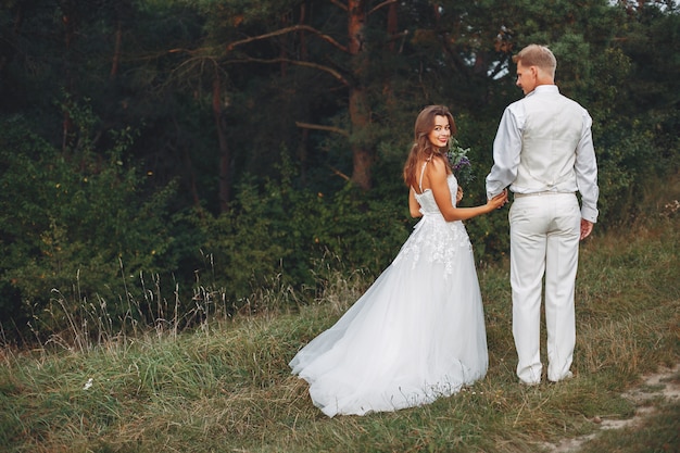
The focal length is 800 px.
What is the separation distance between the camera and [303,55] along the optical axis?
18.3 m

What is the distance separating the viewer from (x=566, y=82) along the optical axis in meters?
11.9

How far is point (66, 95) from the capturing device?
48.6ft

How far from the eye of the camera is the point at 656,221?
437 inches

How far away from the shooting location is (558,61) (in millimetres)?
11625

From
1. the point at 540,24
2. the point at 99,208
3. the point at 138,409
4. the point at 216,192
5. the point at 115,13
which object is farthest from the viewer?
the point at 216,192

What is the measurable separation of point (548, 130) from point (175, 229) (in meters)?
13.5

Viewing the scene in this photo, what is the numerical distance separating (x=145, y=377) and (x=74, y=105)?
10565 millimetres

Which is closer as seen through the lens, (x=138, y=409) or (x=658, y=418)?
(x=658, y=418)

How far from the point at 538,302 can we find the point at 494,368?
813mm

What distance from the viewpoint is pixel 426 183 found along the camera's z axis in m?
5.55

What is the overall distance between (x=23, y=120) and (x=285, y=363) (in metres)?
12.2

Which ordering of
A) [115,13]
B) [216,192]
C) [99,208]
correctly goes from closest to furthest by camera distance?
[99,208]
[115,13]
[216,192]

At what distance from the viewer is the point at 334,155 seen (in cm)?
1953

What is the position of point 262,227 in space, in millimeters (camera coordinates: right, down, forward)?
(-1527, 21, 15781)

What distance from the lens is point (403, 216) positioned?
611 inches

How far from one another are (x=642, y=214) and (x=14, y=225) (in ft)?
34.5

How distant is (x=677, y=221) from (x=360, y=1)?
745 centimetres

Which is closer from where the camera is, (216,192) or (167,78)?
(167,78)

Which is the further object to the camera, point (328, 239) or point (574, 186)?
point (328, 239)

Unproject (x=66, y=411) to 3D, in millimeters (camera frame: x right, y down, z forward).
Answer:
(-1853, 1253, 5445)

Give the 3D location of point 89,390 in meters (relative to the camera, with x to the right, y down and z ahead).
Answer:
(-1.77, 1.16, 5.66)

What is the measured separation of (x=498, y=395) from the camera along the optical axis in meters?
4.82
